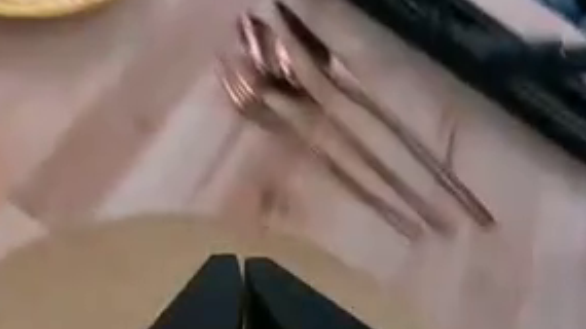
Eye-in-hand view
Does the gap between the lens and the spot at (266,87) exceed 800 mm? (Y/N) N
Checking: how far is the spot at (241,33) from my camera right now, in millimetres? 493 mm
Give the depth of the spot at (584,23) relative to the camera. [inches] 98.8 in
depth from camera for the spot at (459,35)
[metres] 0.581 m
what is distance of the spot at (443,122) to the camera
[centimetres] 55.0 cm
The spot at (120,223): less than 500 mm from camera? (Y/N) Y
